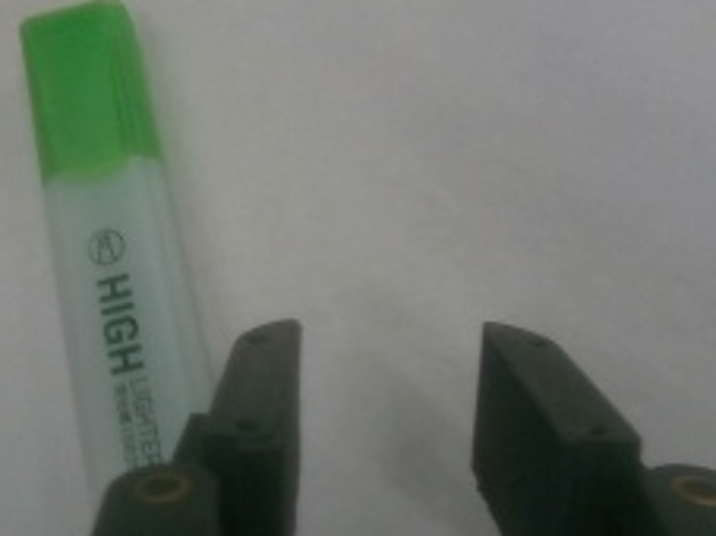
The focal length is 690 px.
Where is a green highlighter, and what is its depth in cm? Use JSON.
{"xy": [124, 301], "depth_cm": 12.8}
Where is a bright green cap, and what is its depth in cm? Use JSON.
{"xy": [80, 39], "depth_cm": 13.9}
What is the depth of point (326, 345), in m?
0.138
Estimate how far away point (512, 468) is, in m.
0.085
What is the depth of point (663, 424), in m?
0.132
